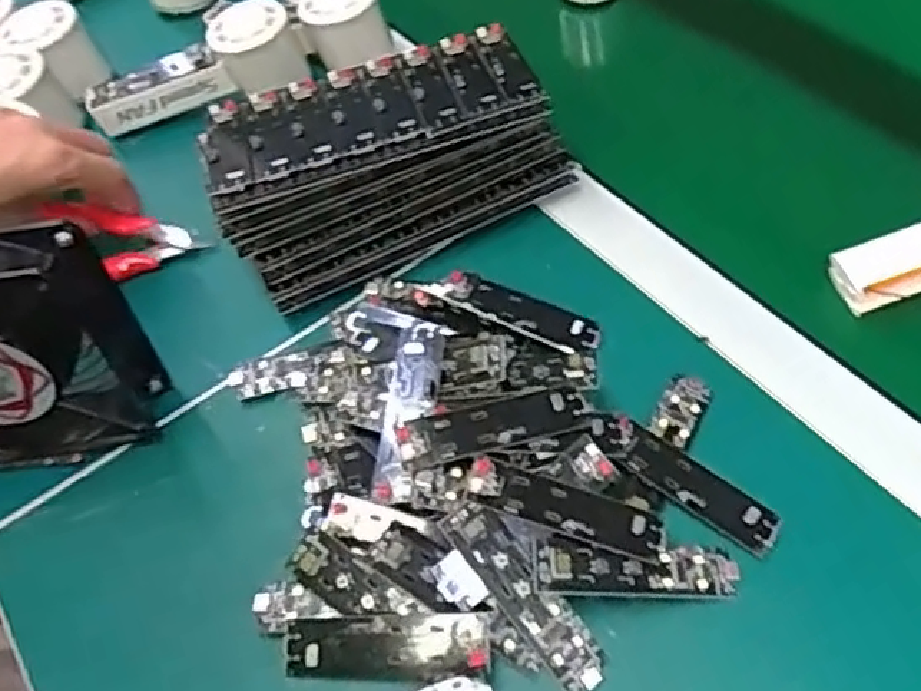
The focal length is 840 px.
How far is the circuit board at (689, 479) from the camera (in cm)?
39.9
